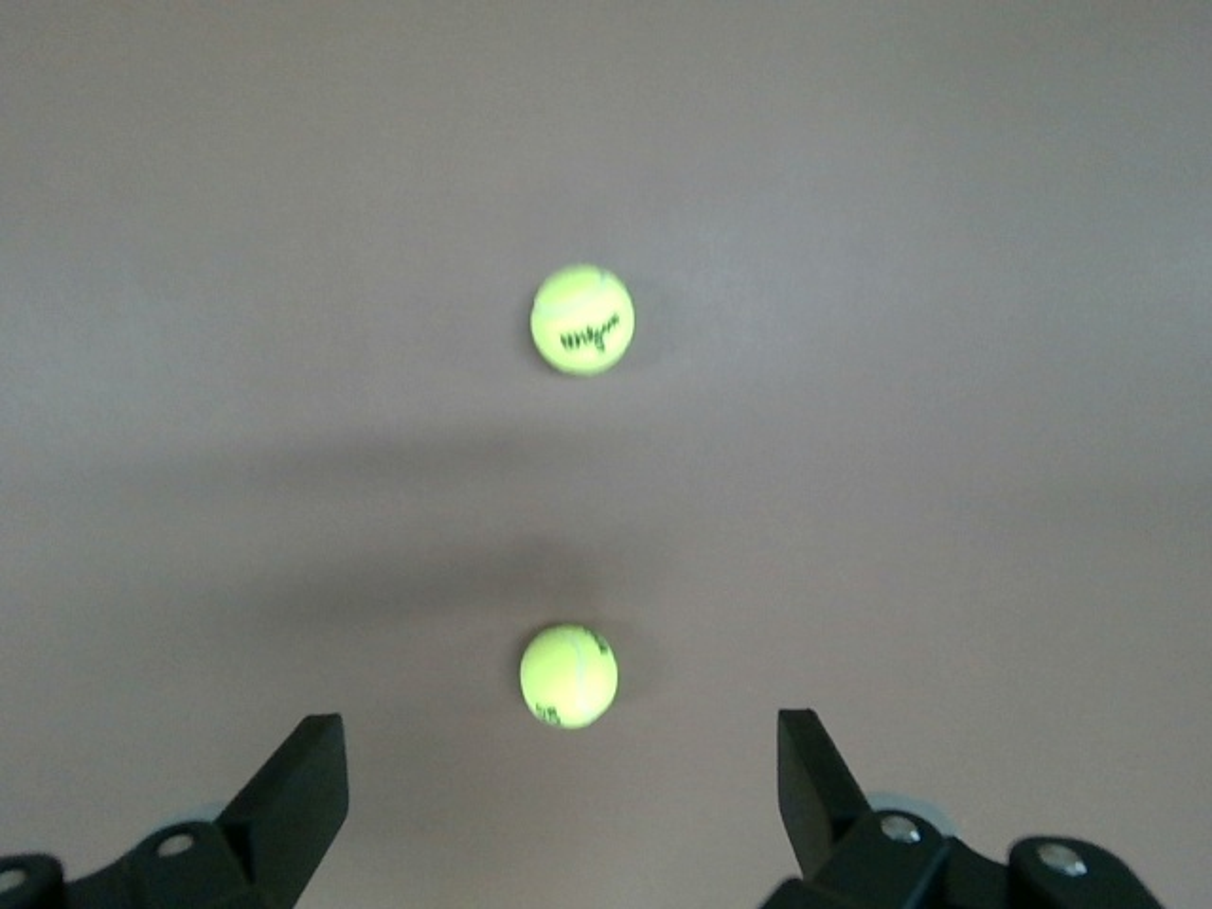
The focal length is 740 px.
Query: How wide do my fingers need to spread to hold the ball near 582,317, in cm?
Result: About 6.5 cm.
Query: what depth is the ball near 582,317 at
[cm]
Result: About 45.5 cm.
